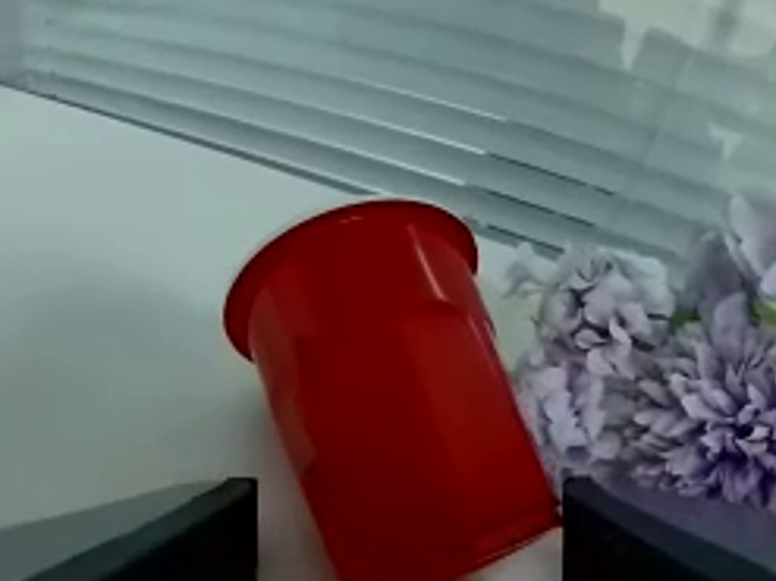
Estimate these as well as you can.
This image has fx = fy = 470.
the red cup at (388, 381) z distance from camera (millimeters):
96
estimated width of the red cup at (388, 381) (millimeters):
51
